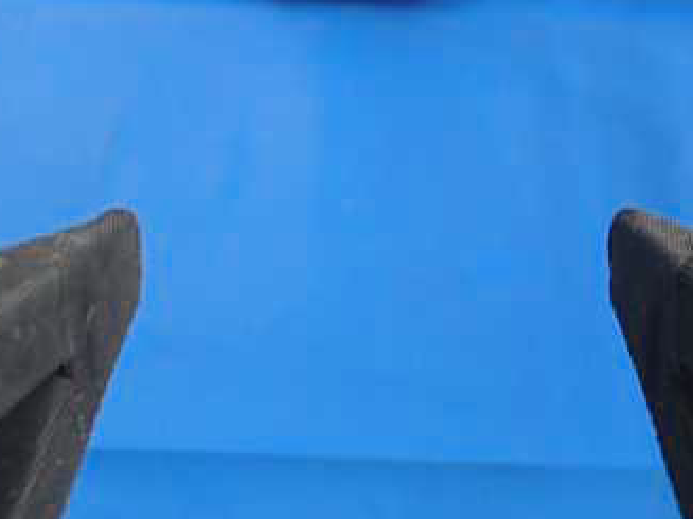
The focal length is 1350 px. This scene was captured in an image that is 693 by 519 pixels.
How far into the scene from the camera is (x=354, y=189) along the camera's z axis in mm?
584

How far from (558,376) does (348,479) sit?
3.72 inches

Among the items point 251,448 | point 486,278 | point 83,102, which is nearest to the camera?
point 251,448

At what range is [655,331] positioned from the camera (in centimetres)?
14.7

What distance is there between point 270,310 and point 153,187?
0.083 m

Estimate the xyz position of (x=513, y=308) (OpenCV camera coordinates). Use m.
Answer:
(0.068, 0.020, 0.546)

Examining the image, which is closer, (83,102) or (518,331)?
(518,331)

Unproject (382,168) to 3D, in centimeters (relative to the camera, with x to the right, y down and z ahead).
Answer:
(1.6, -4.0, 59.2)

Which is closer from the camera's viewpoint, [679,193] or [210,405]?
[210,405]

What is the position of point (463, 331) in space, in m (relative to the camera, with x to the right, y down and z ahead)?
(0.046, 0.029, 0.538)

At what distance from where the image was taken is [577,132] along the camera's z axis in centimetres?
61.2

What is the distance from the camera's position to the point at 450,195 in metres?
0.584

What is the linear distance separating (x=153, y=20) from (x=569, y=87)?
202 millimetres

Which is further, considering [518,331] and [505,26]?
[505,26]

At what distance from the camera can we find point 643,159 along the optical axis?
602mm

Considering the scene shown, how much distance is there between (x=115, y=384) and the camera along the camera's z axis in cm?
51.6

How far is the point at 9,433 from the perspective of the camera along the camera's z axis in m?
0.141

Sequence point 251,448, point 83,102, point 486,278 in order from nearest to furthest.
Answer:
point 251,448, point 486,278, point 83,102

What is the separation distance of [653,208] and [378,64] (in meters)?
0.146

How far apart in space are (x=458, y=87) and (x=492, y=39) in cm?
4.0

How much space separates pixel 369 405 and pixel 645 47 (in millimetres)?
250

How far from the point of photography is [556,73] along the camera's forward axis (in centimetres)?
63.7

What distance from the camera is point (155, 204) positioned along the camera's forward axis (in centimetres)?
57.4
